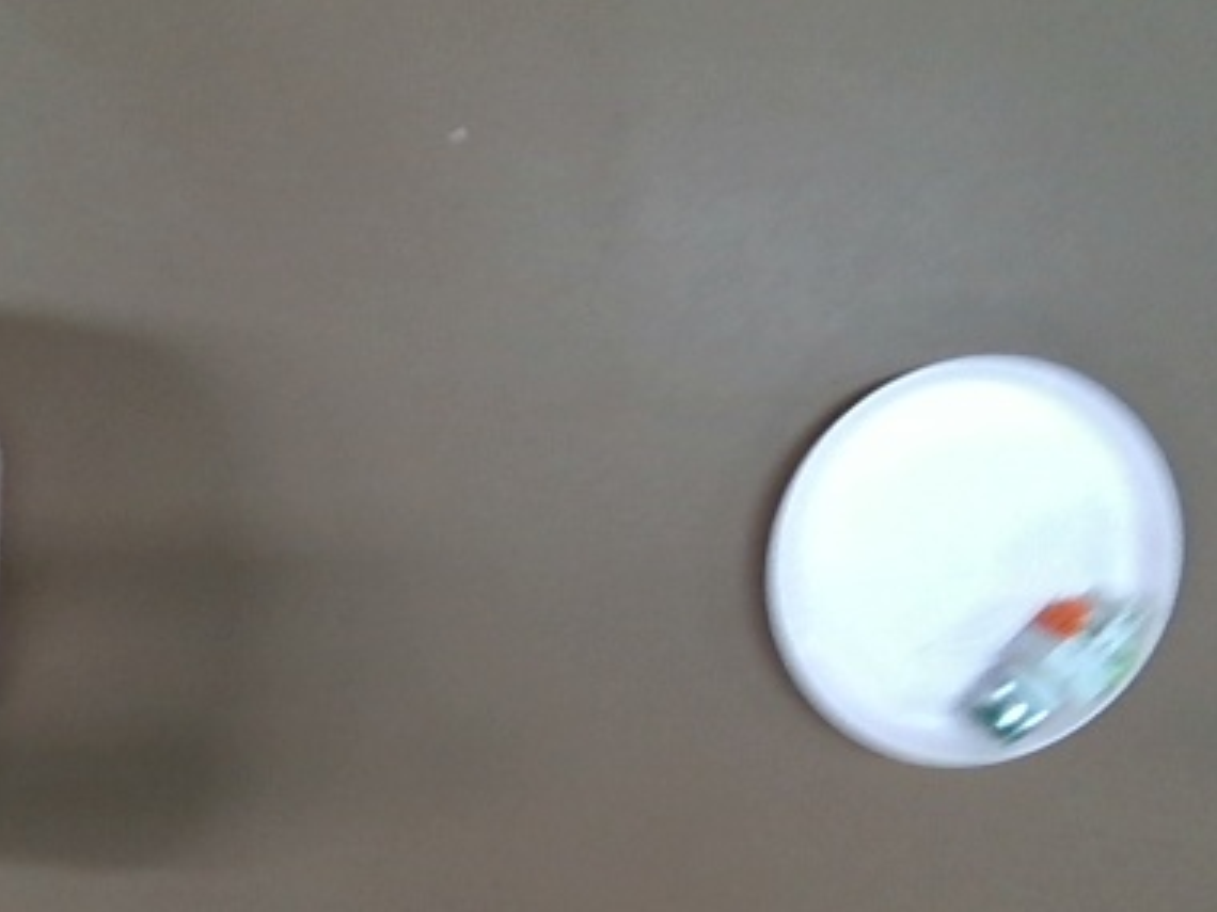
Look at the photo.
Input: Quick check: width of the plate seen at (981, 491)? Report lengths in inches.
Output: 7.3 inches, roughly.
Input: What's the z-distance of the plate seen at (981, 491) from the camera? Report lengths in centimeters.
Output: About 56.2 centimeters.
